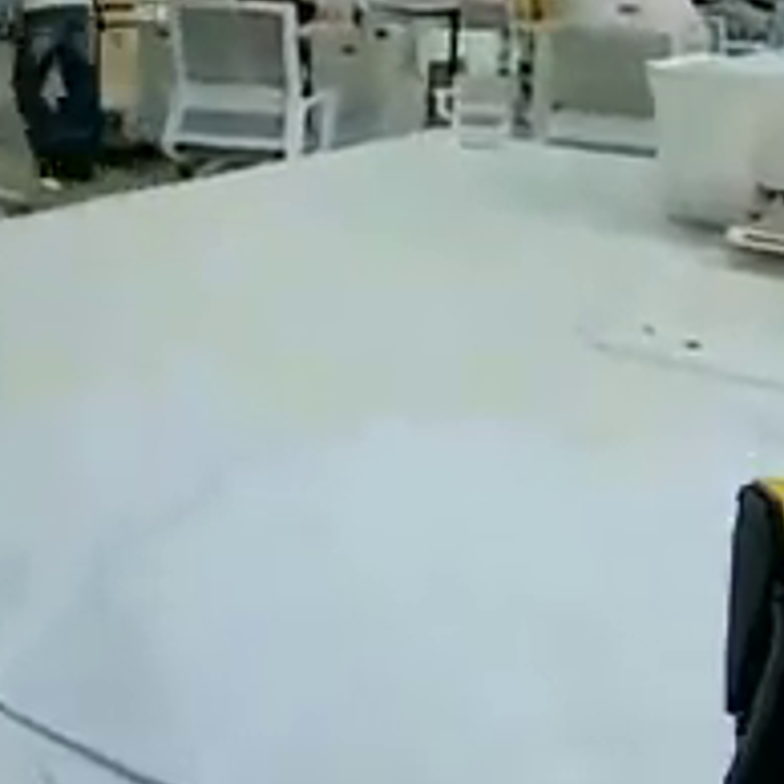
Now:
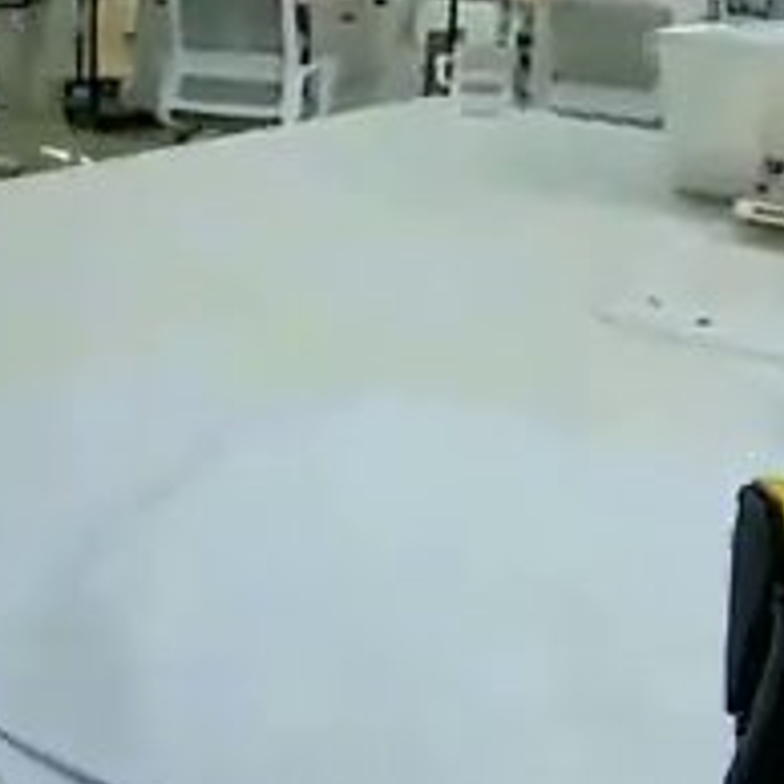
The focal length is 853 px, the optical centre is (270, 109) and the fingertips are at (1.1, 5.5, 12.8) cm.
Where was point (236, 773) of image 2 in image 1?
[257, 764]
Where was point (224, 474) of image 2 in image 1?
[235, 497]
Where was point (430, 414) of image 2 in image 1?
[430, 439]
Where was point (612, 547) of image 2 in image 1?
[602, 562]
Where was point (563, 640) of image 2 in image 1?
[556, 648]
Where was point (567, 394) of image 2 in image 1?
[561, 418]
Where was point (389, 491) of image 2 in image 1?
[392, 512]
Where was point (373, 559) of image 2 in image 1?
[377, 575]
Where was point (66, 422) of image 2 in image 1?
[86, 448]
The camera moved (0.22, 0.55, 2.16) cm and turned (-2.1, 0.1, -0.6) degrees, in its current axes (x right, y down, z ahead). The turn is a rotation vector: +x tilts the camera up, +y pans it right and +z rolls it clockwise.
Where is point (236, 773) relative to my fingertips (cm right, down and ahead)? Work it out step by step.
Same point in image 1: (257, 764)
Lens distortion: large, but it has little effect on this depth
Corrected for the turn = (257, 764) rotated by (2.1, -0.1, 0.6) degrees = (249, 715)
Parallax in y = 715 - 773 = -58 px
Pixels from centre = 715 - 109 = 606 px
Depth = (focal length · move down - pixels from centre · move ahead) / parallax = (853 · 0.55 - 606 · 2.16) / (-58) = (469.15 - 1308.96) / (-58) = -839.81 / (-58) = 14.5 cm
Right of the camera ≈ -0.7 cm
Down from the camera ≈ 14.6 cm
From the fingertips = (right, down, depth) - fingertips = (-0.7, 14.6, 14.5) - (1.1, 5.5, 12.8) = (-1.8, 9.1, 1.7) cm
If I closed now, would that point be between the fingertips? no
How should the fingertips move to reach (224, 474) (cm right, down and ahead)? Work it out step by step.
Same point in image 1: (235, 497)
Lens distortion: too large to triangulate
Depth ≈ 28.2 cm
Right of the camera ≈ -1.6 cm
Down from the camera ≈ 13.0 cm
From the fingertips = (right, down, depth) - fingertips = (-1.6, 13.0, 28.2) - (1.1, 5.5, 12.8) = (-2.7, 7.5, 15.4) cm
If I closed now, would that point be between the fingertips? no
